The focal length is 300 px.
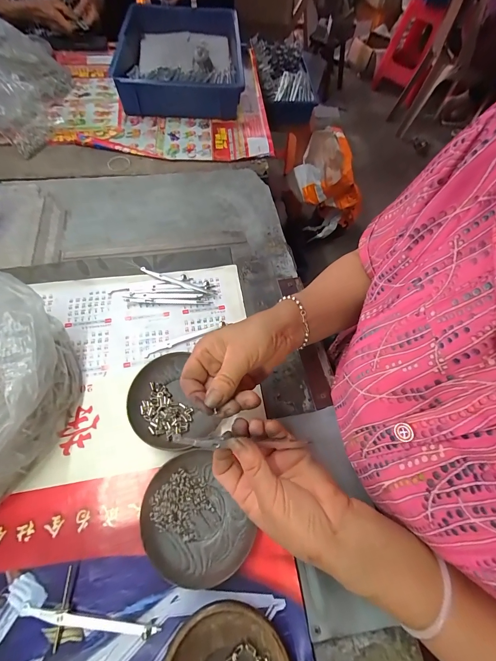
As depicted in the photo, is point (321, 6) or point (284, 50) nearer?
point (284, 50)

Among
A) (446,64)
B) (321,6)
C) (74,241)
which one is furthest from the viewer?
(321,6)

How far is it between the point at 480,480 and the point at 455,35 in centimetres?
204.7

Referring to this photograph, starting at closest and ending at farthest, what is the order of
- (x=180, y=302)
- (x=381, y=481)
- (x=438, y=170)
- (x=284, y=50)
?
(x=438, y=170) → (x=381, y=481) → (x=180, y=302) → (x=284, y=50)

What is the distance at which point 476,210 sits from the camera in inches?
8.12

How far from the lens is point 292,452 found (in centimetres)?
27.9

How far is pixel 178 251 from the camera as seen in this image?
49.0cm

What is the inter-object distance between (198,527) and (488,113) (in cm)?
43.0

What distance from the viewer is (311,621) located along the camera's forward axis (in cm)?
28.7

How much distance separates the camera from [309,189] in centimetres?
105.9

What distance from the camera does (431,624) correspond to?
23.1 cm

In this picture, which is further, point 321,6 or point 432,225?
point 321,6

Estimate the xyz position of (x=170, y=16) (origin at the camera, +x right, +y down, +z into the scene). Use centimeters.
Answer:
(-21.4, -87.1, 79.2)

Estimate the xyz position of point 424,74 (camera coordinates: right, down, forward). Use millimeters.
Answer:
(968, -1406, 1582)

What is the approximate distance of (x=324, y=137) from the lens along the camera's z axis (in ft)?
3.480

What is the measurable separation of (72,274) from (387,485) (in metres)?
0.492

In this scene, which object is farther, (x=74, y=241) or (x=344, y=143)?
(x=344, y=143)

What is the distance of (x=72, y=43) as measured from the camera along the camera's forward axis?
79.8cm

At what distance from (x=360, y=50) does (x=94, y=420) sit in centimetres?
271.8

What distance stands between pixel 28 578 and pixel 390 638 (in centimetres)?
34.5

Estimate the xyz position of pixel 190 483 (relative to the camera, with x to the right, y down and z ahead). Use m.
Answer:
(-0.062, 0.165, 0.329)

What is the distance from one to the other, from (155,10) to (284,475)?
45.16 inches

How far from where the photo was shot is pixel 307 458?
27.5 cm
